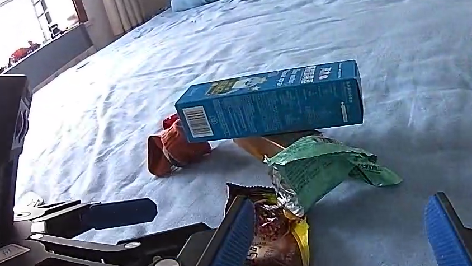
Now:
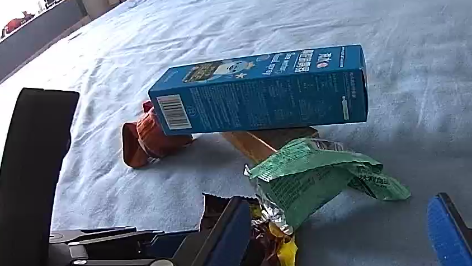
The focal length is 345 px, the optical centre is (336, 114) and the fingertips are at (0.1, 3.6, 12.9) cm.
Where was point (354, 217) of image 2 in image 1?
[354, 200]
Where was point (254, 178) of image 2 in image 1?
[271, 165]
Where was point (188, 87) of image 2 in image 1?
[210, 99]
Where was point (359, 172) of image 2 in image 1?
[357, 161]
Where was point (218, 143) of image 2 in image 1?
[234, 150]
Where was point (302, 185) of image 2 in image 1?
[311, 172]
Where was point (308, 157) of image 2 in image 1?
[314, 147]
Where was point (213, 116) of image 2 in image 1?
[232, 124]
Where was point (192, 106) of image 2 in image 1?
[214, 116]
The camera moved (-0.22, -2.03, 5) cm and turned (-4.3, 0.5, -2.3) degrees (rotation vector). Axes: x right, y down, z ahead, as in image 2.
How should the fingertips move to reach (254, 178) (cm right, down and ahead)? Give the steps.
Match in image 1: (271, 165)
Lens distortion: small
With the camera's turn undone = (271, 165) rotated by (4.3, -0.5, 2.3) degrees = (267, 136)
Shift in y = 136 - 178 = -42 px
Pixels from centre = 136 - 114 = 22 px
Depth = (focal length * move down - pixels from centre * move ahead) / shift = (345 * (-2.03) - 22 * 5) / (-42) = (-700.35 - 110) / (-42) = -810.35 / (-42) = 19.3 cm
Right of the camera: about -4.8 cm
Down from the camera: about 3.7 cm
Offset = (right, down, depth) - fingertips = (-4.8, 3.7, 19.3) - (0.1, 3.6, 12.9) = (-4.9, 0.1, 6.4) cm
Is that point where the fingertips would close? no
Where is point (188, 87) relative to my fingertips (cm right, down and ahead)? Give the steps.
Match in image 1: (210, 99)
Lens distortion: too large to triangulate
Depth by eye: about 24.8 cm
Right of the camera: about -11.4 cm
Down from the camera: about -2.1 cm
Offset = (right, down, depth) - fingertips = (-11.4, -2.1, 24.8) - (0.1, 3.6, 12.9) = (-11.5, -5.7, 11.9) cm
Is that point where the fingertips would close? no
